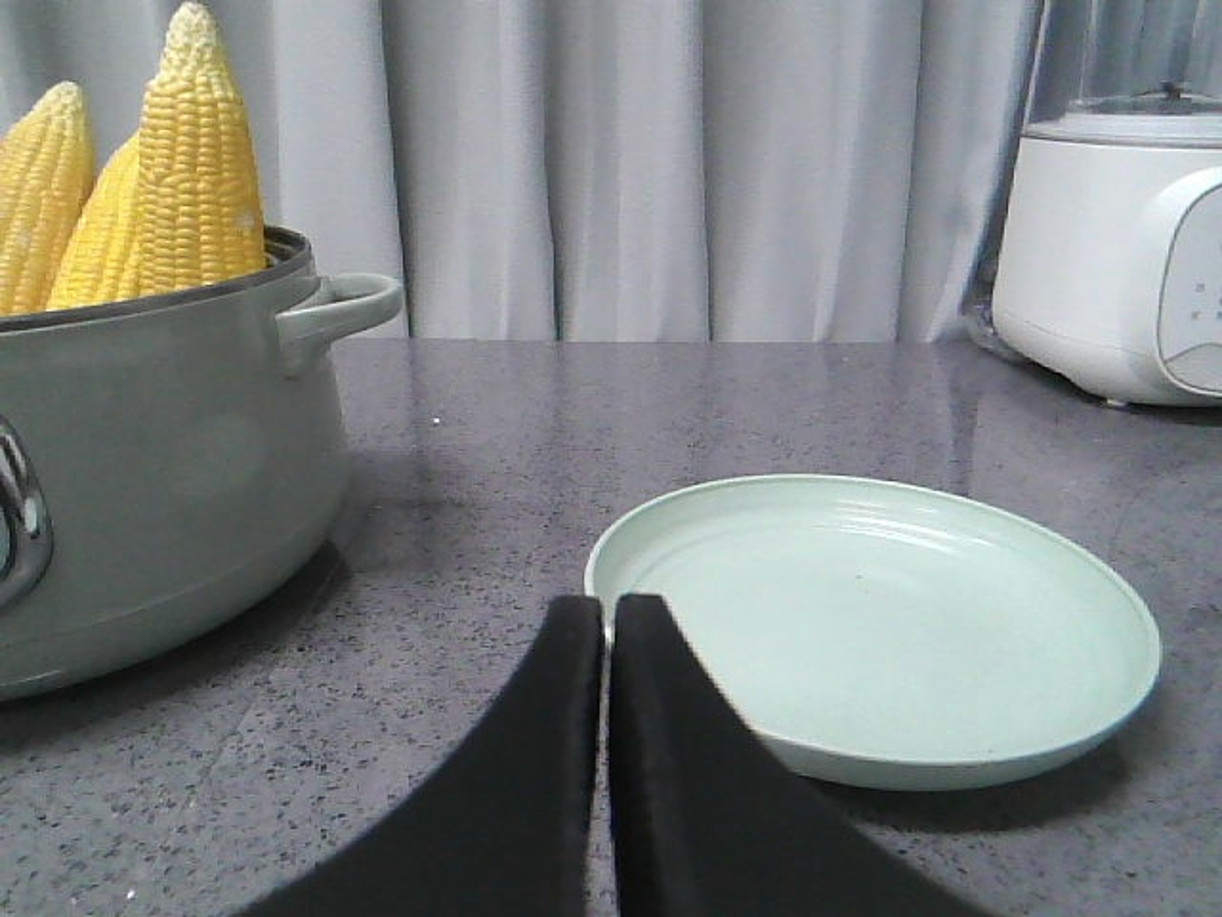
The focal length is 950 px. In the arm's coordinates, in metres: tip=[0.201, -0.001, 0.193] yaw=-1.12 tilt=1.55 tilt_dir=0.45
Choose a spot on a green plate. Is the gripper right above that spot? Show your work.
Green plate: at (879, 619)
Spot straight below the gripper: below the image
Offset right in the image ≈ 0.104 m
Offset up in the image ≈ 0.210 m
Image right, in the arm's axes = (cos(yaw), sin(yaw)) = (cos(-1.12), sin(-1.12)) = (0.436, -0.900)
Image up, in the arm's axes = (-sin(yaw), cos(yaw)) = (0.900, 0.436)
Move = offset right × image right + offset up × image up = 0.104 × (0.436, -0.900) + 0.210 × (0.900, 0.436) = (0.234, -0.002) m
Target = tip + move = (0.201, -0.001) + (0.234, -0.002) = (0.435, -0.003) m
Length of the move = √(0.234² + (-0.002)²) = 0.234 m
Lined up (within 0.02 m)? 0.234 ≥ 0.02, so no
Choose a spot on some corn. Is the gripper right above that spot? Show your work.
Corn: at (201, 155)
Spot straight below the gripper: below the image
Offset right in the image ≈ -0.157 m
Offset up in the image ≈ 0.282 m
Image right, in the arm's axes = (cos(yaw), sin(yaw)) = (cos(-1.12), sin(-1.12)) = (0.436, -0.900)
Image up, in the arm's axes = (-sin(yaw), cos(yaw)) = (0.900, 0.436)
Move = offset right × image right + offset up × image up = -0.157 × (0.436, -0.900) + 0.282 × (0.900, 0.436) = (0.185, 0.264) m
Target = tip + move = (0.201, -0.001) + (0.185, 0.264) = (0.386, 0.263) m
Length of the move = √(0.185² + 0.264²) = 0.322 m
Lined up (within 0.02 m)? 0.322 ≥ 0.02, so no
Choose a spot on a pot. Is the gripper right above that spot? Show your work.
Pot: at (155, 497)
Spot straight below the gripper: below the image
Offset right in the image ≈ -0.145 m
Offset up in the image ≈ 0.176 m
Image right, in the arm's axes = (cos(yaw), sin(yaw)) = (cos(-1.12), sin(-1.12)) = (0.436, -0.900)
Image up, in the arm's axes = (-sin(yaw), cos(yaw)) = (0.900, 0.436)
Move = offset right × image right + offset up × image up = -0.145 × (0.436, -0.900) + 0.176 × (0.900, 0.436) = (0.095, 0.207) m
Target = tip + move = (0.201, -0.001) + (0.095, 0.207) = (0.296, 0.206) m
Length of the move = √(0.095² + 0.207²) = 0.228 m
Lined up (within 0.02 m)? 0.228 ≥ 0.02, so no
